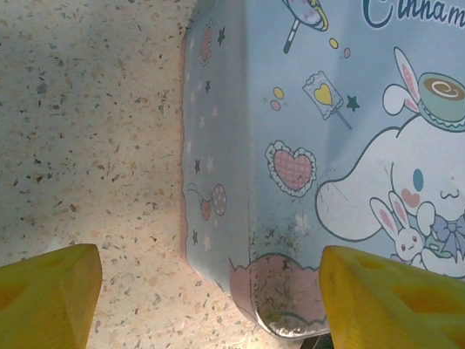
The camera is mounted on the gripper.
sideways alignment to the cartoon bunny located at (426, 161) (centimetres): 8 to the right
in-plane offset from the gripper axis to the pale blue-grey tin box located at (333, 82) (centimetres): 4 to the right and 4 up
remaining stroke from the fingertips to the cartoon bunny located at (426, 161) (centimetres): 4
the pale blue-grey tin box z distance from camera (centimetres): 11
